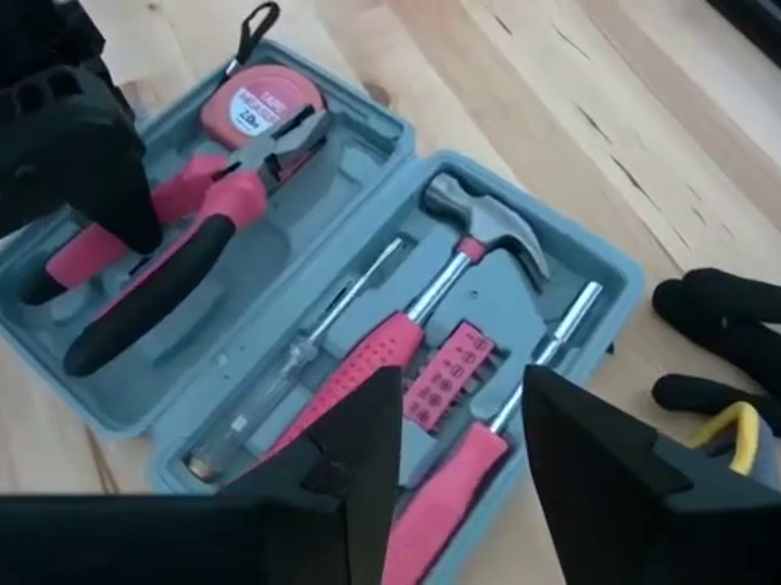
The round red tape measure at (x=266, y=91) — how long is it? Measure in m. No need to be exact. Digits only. 0.06
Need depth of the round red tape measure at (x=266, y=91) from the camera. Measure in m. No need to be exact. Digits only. 0.28
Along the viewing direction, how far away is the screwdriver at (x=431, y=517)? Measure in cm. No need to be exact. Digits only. 21
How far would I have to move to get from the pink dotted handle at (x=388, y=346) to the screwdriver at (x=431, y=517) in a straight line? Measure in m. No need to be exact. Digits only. 0.07
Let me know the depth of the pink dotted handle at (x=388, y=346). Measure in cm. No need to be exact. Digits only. 23
